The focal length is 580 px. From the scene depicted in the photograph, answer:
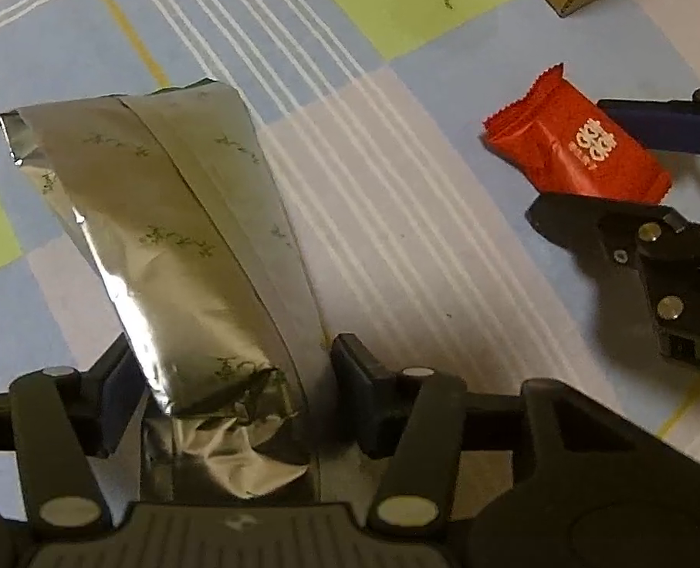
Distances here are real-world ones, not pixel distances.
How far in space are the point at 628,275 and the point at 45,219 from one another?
20.7 centimetres

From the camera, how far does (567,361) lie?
189 millimetres

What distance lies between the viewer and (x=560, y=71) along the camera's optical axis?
0.636 ft

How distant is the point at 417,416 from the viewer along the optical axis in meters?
0.092

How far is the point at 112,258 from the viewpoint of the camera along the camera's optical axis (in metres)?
0.102

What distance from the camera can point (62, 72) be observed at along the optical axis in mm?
181

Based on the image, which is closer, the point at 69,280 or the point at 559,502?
the point at 559,502

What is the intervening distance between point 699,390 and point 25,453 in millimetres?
225

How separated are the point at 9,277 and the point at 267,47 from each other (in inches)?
4.82

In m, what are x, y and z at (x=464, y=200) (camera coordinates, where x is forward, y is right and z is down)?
(0.196, 0.040, -0.028)

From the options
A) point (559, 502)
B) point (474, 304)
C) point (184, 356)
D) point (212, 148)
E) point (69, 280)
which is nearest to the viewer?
point (559, 502)

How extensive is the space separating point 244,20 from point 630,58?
0.175 m

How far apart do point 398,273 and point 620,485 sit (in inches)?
4.84

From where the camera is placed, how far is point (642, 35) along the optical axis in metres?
0.237

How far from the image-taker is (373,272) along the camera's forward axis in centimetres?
18.4

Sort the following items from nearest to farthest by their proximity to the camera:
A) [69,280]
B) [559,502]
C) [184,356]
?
[559,502] → [184,356] → [69,280]

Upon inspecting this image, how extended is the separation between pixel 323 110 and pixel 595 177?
0.098 metres

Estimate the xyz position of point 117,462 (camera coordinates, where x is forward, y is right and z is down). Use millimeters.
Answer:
(150, -64, 53)

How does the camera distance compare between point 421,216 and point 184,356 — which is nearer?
point 184,356

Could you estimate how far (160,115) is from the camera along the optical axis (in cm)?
13.0

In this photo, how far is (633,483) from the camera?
6.8 centimetres

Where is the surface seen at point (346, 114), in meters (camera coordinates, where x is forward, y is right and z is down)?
(0.196, 0.000, -0.059)
